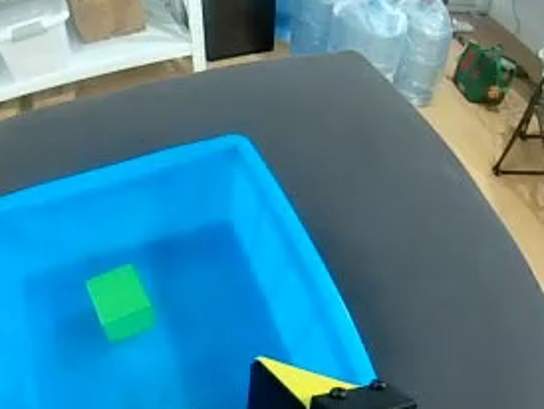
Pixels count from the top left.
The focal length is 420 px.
* **closer: pixel [24, 272] or pixel [241, 24]:** pixel [24, 272]
* **pixel [94, 219]/pixel [100, 44] farther from lens:** pixel [100, 44]
* **estimated depth of pixel [467, 143] (feet):** 4.9
* **camera range to pixel [64, 265] (feet):** 0.8
* **pixel [439, 52] camera distance (feet):** 4.5
* **real distance pixel [439, 52] to pixel [100, 44] (feet):** 4.2
* **true distance pixel [94, 219] to pixel [241, 24] (feet):** 5.1
